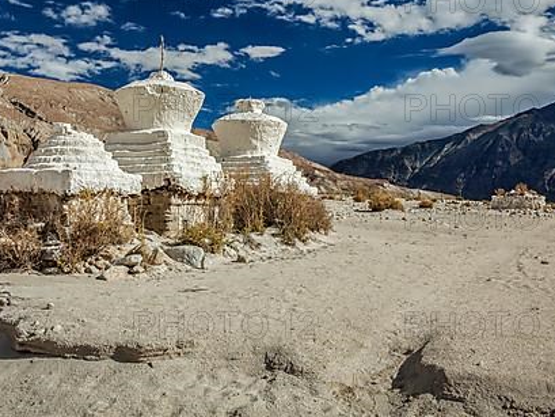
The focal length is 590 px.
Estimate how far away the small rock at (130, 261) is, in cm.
744.5
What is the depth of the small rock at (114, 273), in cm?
702.0
